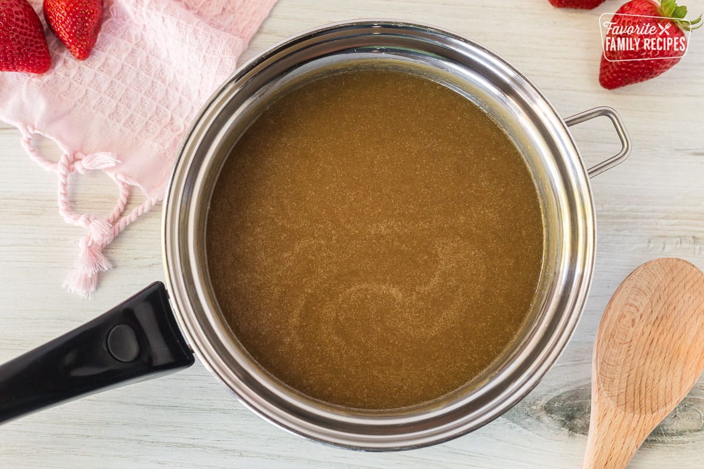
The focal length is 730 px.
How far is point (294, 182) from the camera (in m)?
0.421
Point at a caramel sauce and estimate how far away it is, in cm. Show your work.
Location: (375, 239)
Edges: (316, 81), (432, 397)
Size in the image = sqrt((432 - 316)^2 + (397 - 81)^2) = 337 px
True size: about 19.6 cm
Depth = focal length * true size / size in the image = 730 * 19.6 / 337 = 42.5 cm
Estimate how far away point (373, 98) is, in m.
0.428
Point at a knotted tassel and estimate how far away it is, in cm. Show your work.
Location: (90, 260)
Edges: (77, 293), (104, 221)
Size in the image = sqrt((104 - 77)^2 + (293 - 221)^2) = 77 px
True size: about 4.7 cm
Depth = focal length * true size / size in the image = 730 * 4.7 / 77 = 44.6 cm
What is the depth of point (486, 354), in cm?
42.9
